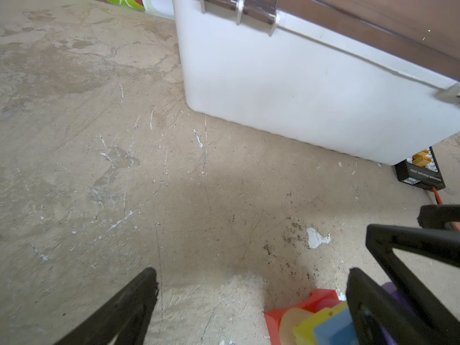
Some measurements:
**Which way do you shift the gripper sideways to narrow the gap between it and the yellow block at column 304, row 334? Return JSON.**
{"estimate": "right"}

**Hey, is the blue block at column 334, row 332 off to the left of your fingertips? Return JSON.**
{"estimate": false}

